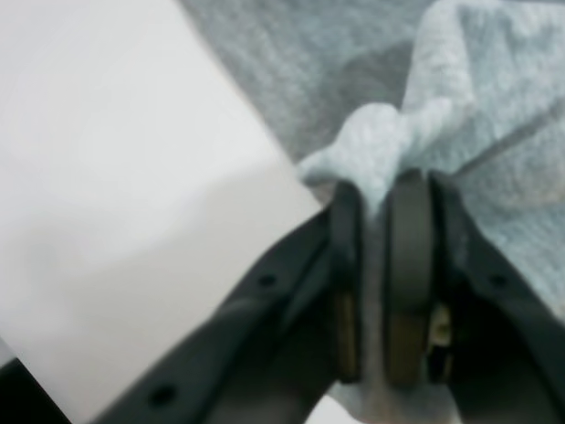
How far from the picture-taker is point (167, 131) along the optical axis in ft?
0.727

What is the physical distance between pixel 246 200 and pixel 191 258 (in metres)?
0.050

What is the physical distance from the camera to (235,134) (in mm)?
203

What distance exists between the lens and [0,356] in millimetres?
537

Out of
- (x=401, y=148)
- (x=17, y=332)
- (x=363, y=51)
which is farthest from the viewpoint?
(x=17, y=332)

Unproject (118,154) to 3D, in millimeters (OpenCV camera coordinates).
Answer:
(-70, -25, 243)

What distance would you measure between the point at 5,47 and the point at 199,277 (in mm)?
132

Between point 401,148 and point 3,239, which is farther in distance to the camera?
point 3,239

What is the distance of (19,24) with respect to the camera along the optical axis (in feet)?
0.798

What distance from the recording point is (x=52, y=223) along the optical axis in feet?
0.947

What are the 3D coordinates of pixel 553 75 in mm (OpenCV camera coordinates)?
(68, -35, 116)

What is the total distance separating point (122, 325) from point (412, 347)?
239 mm

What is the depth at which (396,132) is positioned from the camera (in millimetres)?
109

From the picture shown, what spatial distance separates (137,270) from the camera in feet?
0.888

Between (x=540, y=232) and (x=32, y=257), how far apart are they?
0.901 ft

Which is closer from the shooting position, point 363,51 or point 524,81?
point 524,81

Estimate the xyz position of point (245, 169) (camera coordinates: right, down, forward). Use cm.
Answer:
(-1.3, -1.7, 20.7)

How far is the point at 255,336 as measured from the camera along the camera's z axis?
0.246ft

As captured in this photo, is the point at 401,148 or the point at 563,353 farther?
the point at 401,148

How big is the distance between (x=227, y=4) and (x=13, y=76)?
128 millimetres

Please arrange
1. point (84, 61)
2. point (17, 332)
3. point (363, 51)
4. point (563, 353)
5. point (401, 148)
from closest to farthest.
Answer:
point (563, 353) → point (401, 148) → point (363, 51) → point (84, 61) → point (17, 332)

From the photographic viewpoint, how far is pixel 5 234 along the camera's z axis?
309mm
